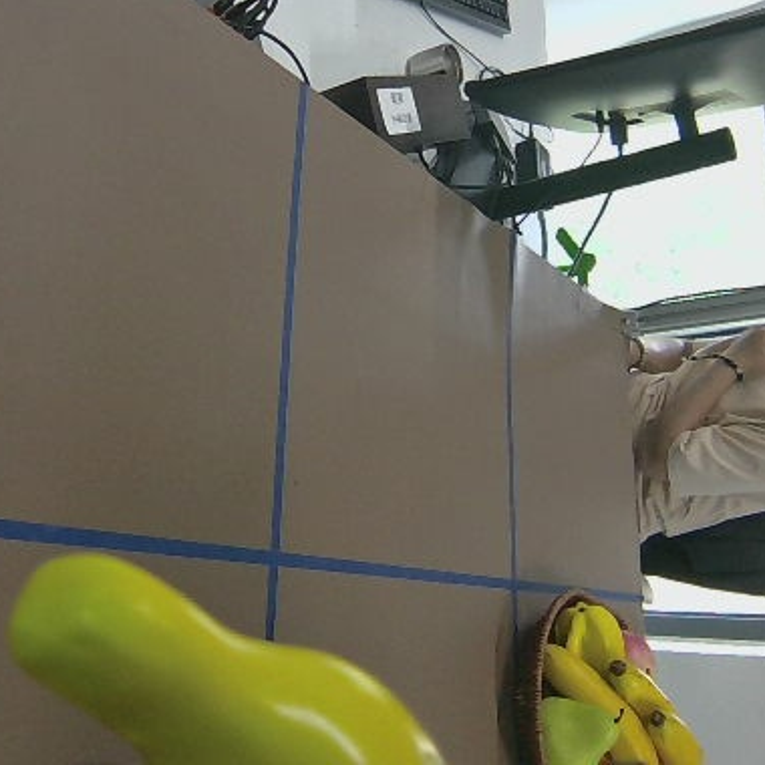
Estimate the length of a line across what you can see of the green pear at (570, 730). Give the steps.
Actual size ≈ 7.0 cm
Opposite edges: (542, 730), (617, 730)
Apparent size = 617 − 542 = 75 px
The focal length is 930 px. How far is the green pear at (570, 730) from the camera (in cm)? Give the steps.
Distance = focal length × actual size ÷ apparent size = 930 × 7.0 ÷ 75 = 86.8 cm
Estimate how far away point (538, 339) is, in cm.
112.8
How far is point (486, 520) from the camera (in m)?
0.95
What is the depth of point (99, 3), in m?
0.63
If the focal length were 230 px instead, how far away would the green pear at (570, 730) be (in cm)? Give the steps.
Distance = focal length × actual size ÷ apparent size = 230 × 7.0 ÷ 75 = 21.5 cm
